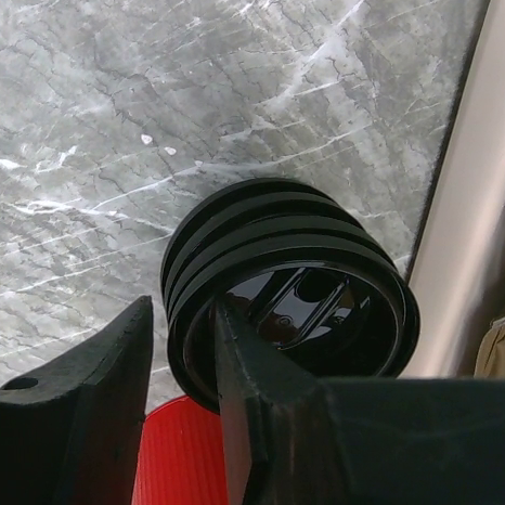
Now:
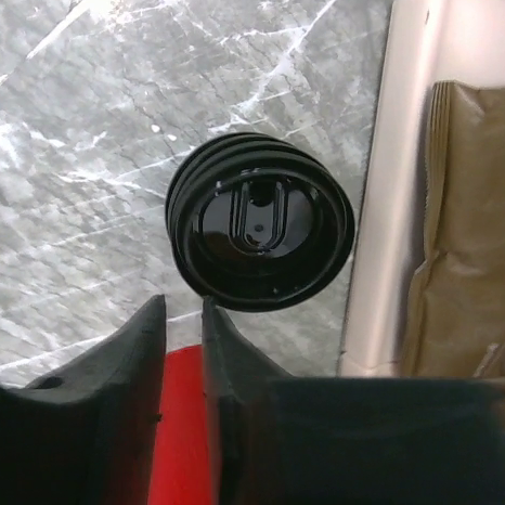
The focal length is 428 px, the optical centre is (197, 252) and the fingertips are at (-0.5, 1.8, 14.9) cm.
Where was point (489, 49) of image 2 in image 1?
out of view
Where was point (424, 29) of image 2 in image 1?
out of view
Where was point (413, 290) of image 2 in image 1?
[486, 345]
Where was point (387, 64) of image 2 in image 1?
[484, 39]
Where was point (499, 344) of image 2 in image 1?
out of view
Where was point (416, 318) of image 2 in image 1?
[483, 372]
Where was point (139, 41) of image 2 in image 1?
[117, 13]
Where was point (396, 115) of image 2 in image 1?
[493, 111]
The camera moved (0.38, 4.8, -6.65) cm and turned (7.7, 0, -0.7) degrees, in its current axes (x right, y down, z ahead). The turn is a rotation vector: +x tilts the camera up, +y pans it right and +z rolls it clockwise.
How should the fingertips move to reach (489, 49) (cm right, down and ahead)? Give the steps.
Same point in image 1: out of view, so can't triangulate
Estimated depth ≈ 21.8 cm
Right of the camera ≈ 15.1 cm
Down from the camera ≈ -10.5 cm
From the fingertips = (right, down, depth) - fingertips = (15.1, -10.5, 21.8) - (-0.5, 1.8, 14.9) = (15.6, -12.3, 6.9) cm
Would the fingertips close on that exact spot? no
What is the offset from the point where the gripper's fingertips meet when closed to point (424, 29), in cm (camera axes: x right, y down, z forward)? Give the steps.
Same point in image 1: out of view, so can't triangulate
Estimated depth ≈ 21.5 cm
Right of the camera ≈ 11.6 cm
Down from the camera ≈ -11.3 cm
From the fingertips = (right, down, depth) - fingertips = (11.6, -11.3, 21.5) - (-0.5, 1.8, 14.9) = (12.1, -13.1, 6.6) cm
Would the fingertips close on that exact spot? no
